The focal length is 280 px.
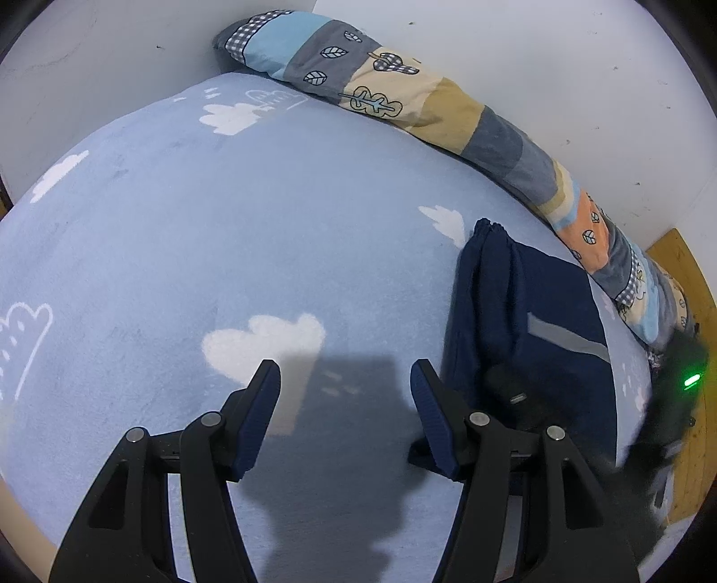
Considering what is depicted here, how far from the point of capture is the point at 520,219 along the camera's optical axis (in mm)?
469

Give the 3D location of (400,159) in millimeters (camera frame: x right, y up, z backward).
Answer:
(93, 224, -414)

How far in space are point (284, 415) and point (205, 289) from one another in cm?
11.6

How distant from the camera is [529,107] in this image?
0.66m

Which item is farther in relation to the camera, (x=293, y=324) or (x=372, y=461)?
(x=293, y=324)

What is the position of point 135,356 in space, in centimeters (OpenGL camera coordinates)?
(-15.4, -4.6, -15.7)

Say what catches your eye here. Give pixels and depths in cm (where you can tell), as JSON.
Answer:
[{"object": "navy garment", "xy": [538, 292]}, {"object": "rolled patchwork quilt", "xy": [403, 99], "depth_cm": 43.1}, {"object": "green light", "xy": [690, 381]}]

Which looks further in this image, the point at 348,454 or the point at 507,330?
the point at 507,330

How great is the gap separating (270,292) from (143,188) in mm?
200

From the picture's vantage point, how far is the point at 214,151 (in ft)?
0.96

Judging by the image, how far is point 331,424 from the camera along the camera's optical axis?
182 millimetres

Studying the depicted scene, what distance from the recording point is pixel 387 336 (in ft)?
0.76

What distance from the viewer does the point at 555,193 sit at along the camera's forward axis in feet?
1.43

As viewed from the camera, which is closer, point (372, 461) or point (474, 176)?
point (372, 461)

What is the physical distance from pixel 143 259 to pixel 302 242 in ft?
0.50

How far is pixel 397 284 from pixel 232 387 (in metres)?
0.18

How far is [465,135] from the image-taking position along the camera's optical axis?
1.442 feet

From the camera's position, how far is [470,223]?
378 mm
